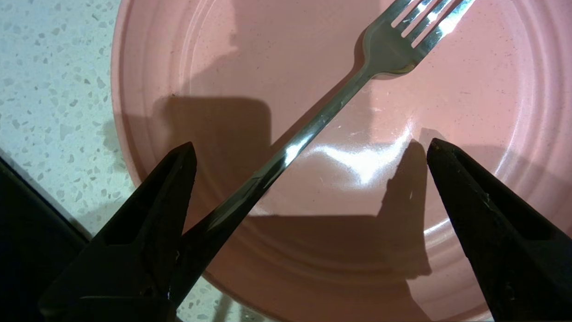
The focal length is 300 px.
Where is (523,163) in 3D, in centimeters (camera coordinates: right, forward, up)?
(10.3, 13.0, -0.1)

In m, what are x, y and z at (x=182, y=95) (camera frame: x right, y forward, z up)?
(-0.045, 0.130, 0.028)

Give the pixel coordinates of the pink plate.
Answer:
[439,251]

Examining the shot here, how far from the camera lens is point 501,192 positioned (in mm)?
89

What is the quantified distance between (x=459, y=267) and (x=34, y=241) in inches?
7.25

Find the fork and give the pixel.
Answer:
(323,120)

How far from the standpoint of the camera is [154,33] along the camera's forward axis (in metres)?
0.121

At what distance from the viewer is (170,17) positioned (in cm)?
12.3

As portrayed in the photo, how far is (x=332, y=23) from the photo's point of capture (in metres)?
0.132

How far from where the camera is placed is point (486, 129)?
13.1 centimetres

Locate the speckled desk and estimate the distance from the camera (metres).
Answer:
(46, 88), 0.137 metres

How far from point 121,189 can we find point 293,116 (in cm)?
8.5

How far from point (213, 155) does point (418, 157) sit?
3.53 inches

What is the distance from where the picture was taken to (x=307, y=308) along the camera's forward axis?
11.9 cm

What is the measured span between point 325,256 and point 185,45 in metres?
0.108

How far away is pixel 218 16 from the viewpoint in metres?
0.131

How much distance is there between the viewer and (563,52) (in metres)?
0.125
